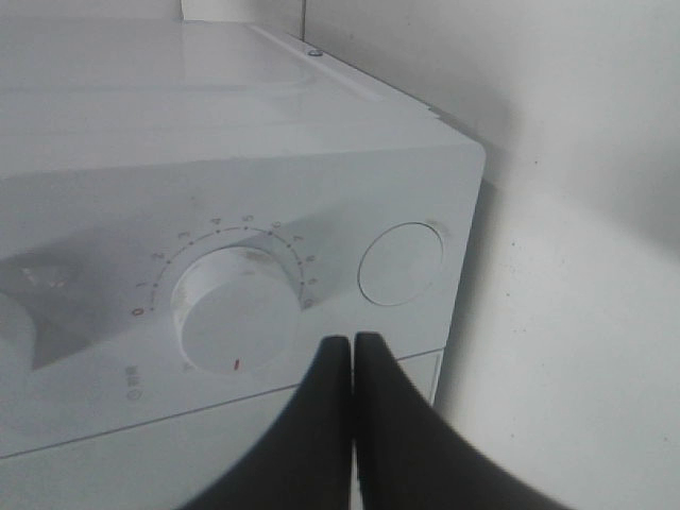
<question>Of the two, the surface at (339, 234) and the surface at (378, 388), which one is farther back?</question>
<answer>The surface at (339, 234)</answer>
<question>If I'm looking through this camera, how far away is the surface at (414, 470)?</question>
<answer>6.8 cm</answer>
<question>What depth does the camera see the surface at (670, 439) at?</question>
<answer>14.3 cm</answer>
<question>camera to the surface at (71, 194) distance pls</question>
<answer>13.6 cm</answer>
<question>Work out how far the surface at (278, 233) is from the camera's viewpoint.</question>
<answer>16.4 cm</answer>
